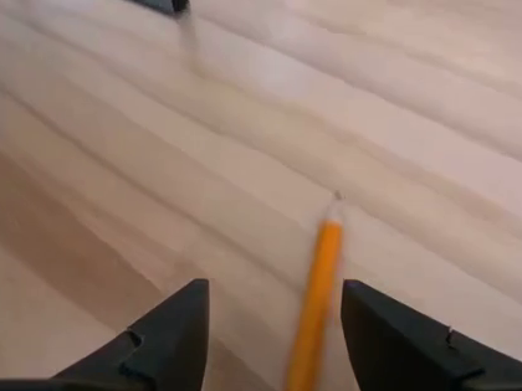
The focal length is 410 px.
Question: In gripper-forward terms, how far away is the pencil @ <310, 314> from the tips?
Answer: The pencil @ <310, 314> is 8 millimeters ahead.

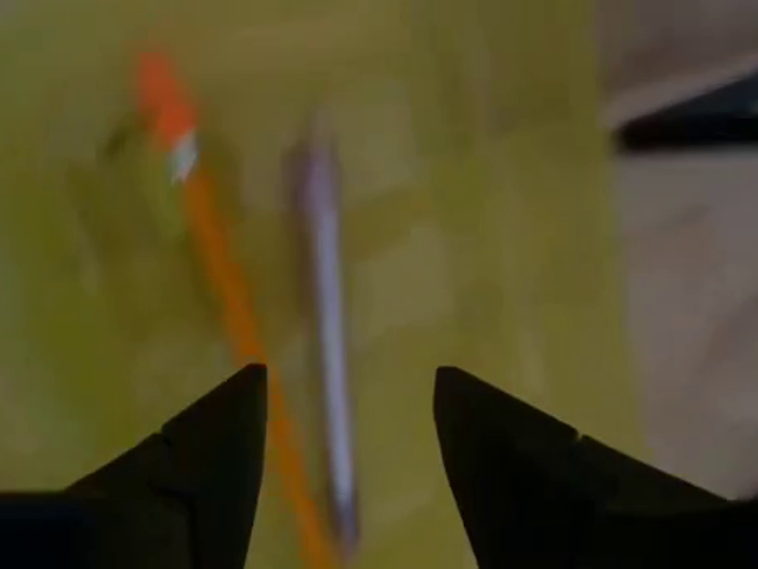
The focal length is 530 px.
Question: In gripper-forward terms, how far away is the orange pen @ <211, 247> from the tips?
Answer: The orange pen @ <211, 247> is 55 millimeters ahead.

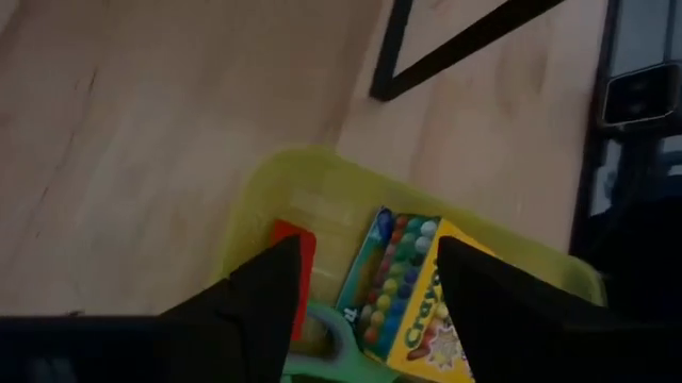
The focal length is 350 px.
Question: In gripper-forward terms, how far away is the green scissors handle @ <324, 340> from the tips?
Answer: The green scissors handle @ <324, 340> is 37 millimeters ahead.

